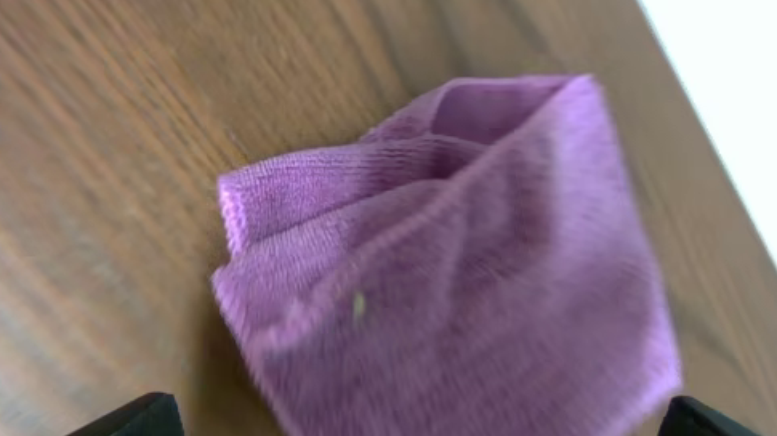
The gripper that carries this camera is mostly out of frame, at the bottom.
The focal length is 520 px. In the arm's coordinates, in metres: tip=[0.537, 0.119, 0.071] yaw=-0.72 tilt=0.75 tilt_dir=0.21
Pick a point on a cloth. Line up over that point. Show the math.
Cloth: pixel (438, 282)
Where the gripper would land: (335, 390)
Error right in the image ≈ 0.022 m
Error up in the image ≈ 0.028 m
Image right, in the arm's axes = (cos(yaw), sin(yaw)) = (cos(-0.72), sin(-0.72)) = (0.752, -0.659)
Image up, in the arm's axes = (-sin(yaw), cos(yaw)) = (0.659, 0.752)
Move = error right * image right + error up * image up = 0.022 * (0.752, -0.659) + 0.028 * (0.659, 0.752) = (0.035, 0.007) m
Goal = tip + move = (0.537, 0.119) + (0.035, 0.007) = (0.572, 0.126) m
Length of the move = sqrt(0.035^2 + 0.007^2) = 0.036 m
Already lined up (within 0.02 m)? 0.036 >= 0.02, so no
